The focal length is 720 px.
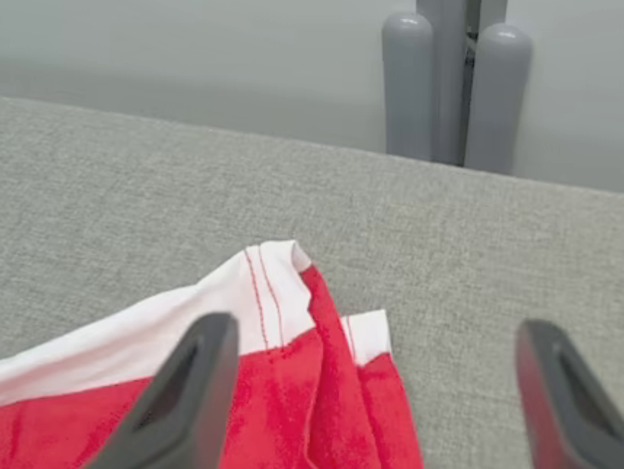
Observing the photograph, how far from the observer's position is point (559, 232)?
0.25 metres

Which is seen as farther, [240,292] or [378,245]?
[378,245]

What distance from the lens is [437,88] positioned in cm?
55.2

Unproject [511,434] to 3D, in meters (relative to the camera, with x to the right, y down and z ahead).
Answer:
(0.057, 0.057, 0.195)

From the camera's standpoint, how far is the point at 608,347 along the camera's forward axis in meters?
0.21

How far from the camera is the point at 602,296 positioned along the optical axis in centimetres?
22.8

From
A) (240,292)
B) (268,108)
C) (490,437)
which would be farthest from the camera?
(268,108)

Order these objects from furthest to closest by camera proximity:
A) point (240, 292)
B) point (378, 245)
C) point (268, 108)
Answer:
point (268, 108) → point (378, 245) → point (240, 292)

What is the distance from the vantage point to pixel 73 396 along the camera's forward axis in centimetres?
20.6

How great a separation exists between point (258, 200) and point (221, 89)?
38.4 centimetres

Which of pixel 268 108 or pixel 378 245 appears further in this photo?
pixel 268 108

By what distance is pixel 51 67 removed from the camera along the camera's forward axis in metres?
0.70

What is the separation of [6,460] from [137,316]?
0.167 ft

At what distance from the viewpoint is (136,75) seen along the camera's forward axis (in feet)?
2.18

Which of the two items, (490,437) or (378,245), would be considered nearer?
(490,437)

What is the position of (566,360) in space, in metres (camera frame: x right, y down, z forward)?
(0.033, 0.016, 0.090)

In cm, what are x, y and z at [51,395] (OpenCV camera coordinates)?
(-7.3, 4.6, 20.6)

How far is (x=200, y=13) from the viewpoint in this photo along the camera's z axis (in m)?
0.59

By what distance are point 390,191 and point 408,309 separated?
6.1 cm

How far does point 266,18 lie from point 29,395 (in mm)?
420

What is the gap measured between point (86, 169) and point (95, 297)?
0.242ft

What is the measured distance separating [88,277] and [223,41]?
0.38 meters

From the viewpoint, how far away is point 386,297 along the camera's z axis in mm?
235
